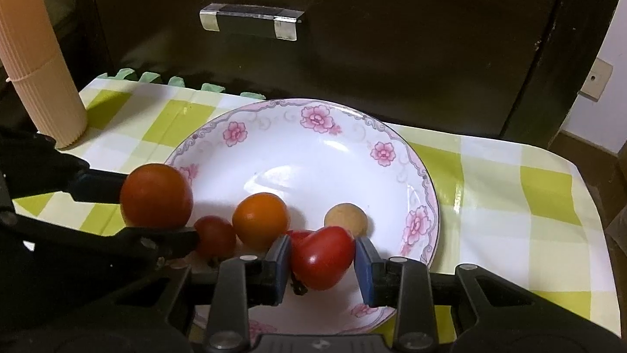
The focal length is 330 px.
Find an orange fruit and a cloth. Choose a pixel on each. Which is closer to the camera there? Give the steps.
Orange fruit: pixel (260, 219), depth ≈ 18.4 cm
Cloth: pixel (535, 197), depth ≈ 22.0 cm
Comparison: 18.4 < 22.0
Closer: orange fruit
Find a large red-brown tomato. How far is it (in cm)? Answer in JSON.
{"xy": [156, 195], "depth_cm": 14.9}
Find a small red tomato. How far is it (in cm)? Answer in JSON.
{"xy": [214, 235], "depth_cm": 17.9}
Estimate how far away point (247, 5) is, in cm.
24.1
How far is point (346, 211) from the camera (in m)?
0.196
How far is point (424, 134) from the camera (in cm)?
26.6
